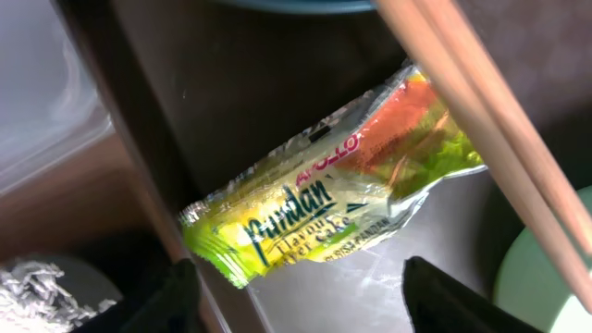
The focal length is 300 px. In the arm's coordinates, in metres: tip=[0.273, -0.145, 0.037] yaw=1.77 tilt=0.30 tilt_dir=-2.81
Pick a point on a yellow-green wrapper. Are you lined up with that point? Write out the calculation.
Yellow-green wrapper: pixel (334, 192)
Spot straight below the gripper: (299, 233)
Error right in the picture ≈ 0.015 m
Error up in the picture ≈ 0.017 m
Picture right, in the arm's axes = (cos(yaw), sin(yaw)) = (cos(1.77), sin(1.77)) = (-0.198, 0.980)
Picture up, in the arm's axes = (-sin(yaw), cos(yaw)) = (-0.980, -0.198)
Move = error right * picture right + error up * picture up = 0.015 * (-0.198, 0.980) + 0.017 * (-0.980, -0.198) = (-0.020, 0.011) m
Goal = tip + move = (0.273, -0.145) + (-0.020, 0.011) = (0.253, -0.134) m
Length of the move = sqrt((-0.020)^2 + 0.011^2) = 0.023 m
Lined up (within 0.02 m)? 0.023 >= 0.02, so no
